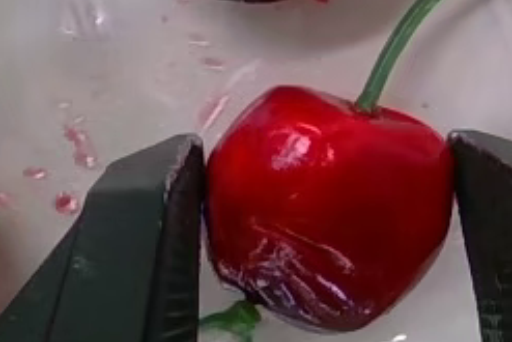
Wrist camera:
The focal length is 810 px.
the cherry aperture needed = 1.2 inches
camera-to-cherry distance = 3.6 inches
